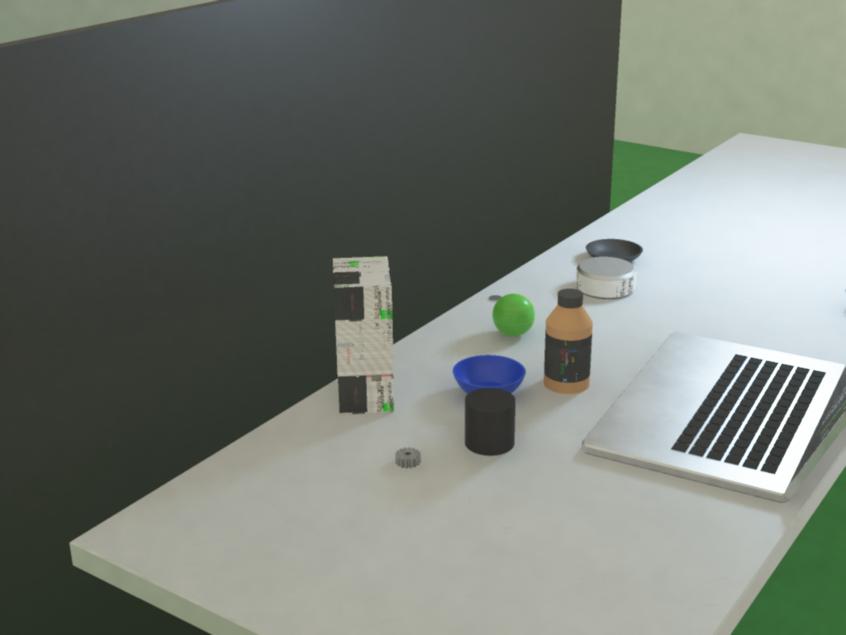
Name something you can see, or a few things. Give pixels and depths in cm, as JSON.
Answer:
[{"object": "bottle", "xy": [567, 345], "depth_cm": 138.2}, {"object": "box", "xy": [363, 335], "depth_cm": 132.6}]

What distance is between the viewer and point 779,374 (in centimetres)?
142.2

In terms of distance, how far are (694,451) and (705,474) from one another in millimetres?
45

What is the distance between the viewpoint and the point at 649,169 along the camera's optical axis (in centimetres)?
437.4

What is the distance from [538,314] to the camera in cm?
162.3

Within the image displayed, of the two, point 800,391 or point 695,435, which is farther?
point 800,391

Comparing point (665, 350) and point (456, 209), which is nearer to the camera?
point (665, 350)

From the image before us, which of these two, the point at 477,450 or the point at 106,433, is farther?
the point at 106,433

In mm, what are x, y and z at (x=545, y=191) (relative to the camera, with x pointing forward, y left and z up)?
(2437, -254, 261)

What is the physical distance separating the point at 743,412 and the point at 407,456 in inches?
15.36

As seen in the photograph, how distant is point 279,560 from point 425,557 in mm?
138

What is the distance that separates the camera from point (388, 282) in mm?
1313

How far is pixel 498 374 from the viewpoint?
143.3cm

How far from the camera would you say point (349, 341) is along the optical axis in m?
1.327

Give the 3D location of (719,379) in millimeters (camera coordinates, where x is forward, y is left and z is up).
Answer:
(1410, -355, -75)

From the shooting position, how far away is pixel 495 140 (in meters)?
2.220

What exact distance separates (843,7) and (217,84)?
10.181ft

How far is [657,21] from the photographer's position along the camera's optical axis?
14.669 ft
